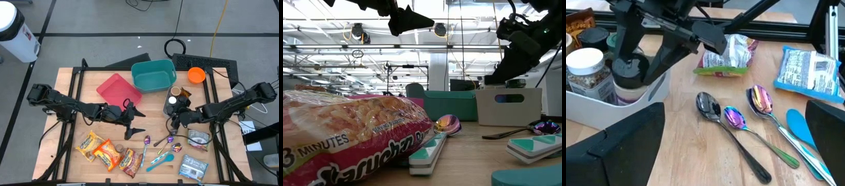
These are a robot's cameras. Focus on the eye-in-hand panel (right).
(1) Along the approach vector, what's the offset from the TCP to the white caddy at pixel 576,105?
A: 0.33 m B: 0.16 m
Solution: B
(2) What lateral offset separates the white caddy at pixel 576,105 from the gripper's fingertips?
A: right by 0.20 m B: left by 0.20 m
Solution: B
